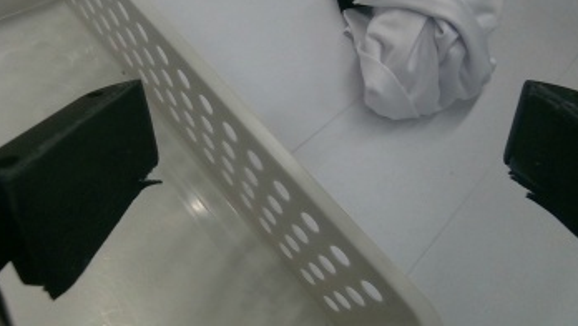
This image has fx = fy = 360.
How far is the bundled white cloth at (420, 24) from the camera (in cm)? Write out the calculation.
Real size ~ 9.5 cm
Opposite edges: (354, 43), (501, 2)
Size in the image = sqrt((501 - 354)**2 + (43 - 2)**2) = 153 px
Depth = focal length * real size / size in the image = 360 * 9.5 / 153 = 22.4 cm
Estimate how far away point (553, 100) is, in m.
0.07
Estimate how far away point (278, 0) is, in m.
0.28
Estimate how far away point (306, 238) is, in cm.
13.8
